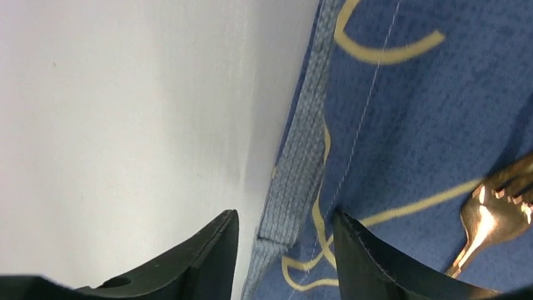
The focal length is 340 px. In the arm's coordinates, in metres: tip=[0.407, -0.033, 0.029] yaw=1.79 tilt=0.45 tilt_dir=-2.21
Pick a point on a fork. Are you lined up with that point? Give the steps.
Fork: at (511, 198)
Where the gripper would land: (291, 205)
Offset right in the picture ≈ 0.082 m
Offset up in the picture ≈ 0.023 m
Picture right, in the arm's axes = (cos(yaw), sin(yaw)) = (cos(1.79), sin(1.79)) = (-0.217, 0.976)
Picture up, in the arm's axes = (-sin(yaw), cos(yaw)) = (-0.976, -0.217)
Move = offset right × picture right + offset up × picture up = 0.082 × (-0.217, 0.976) + 0.023 × (-0.976, -0.217) = (-0.040, 0.075) m
New position = tip + move = (0.407, -0.033) + (-0.040, 0.075) = (0.367, 0.042) m
Length of the move = √((-0.040)² + 0.075²) = 0.085 m
Lined up (within 0.02 m)? 0.085 ≥ 0.02, so no
